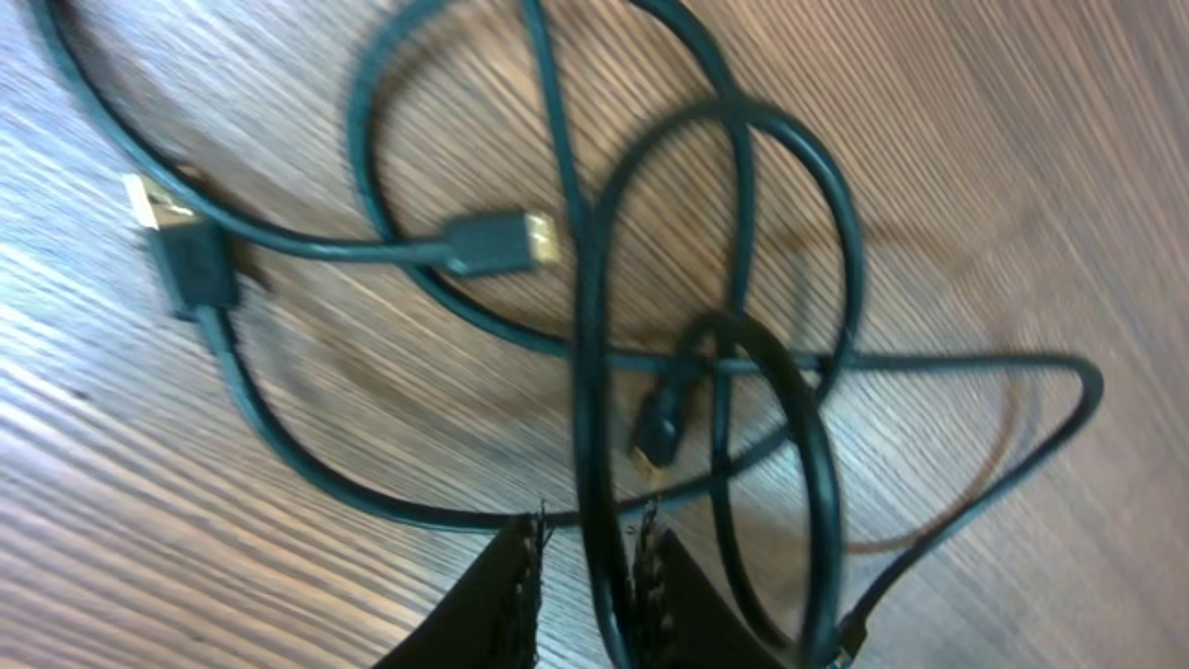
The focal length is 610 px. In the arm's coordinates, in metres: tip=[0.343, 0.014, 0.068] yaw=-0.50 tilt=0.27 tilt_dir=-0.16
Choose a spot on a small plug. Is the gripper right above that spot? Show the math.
Small plug: pixel (496, 242)
Where the gripper would land: (521, 355)
Offset right in the image ≈ -0.006 m
Offset up in the image ≈ 0.034 m
Image right, in the arm's axes = (cos(yaw), sin(yaw)) = (cos(-0.50), sin(-0.50)) = (0.878, -0.479)
Image up, in the arm's axes = (-sin(yaw), cos(yaw)) = (0.479, 0.878)
Move = offset right * image right + offset up * image up = -0.006 * (0.878, -0.479) + 0.034 * (0.479, 0.878) = (0.011, 0.033) m
Target = tip + move = (0.343, 0.014) + (0.011, 0.033) = (0.354, 0.047) m
Length of the move = sqrt(0.011^2 + 0.033^2) = 0.035 m
Lined up (within 0.02 m)? 0.035 >= 0.02, so no
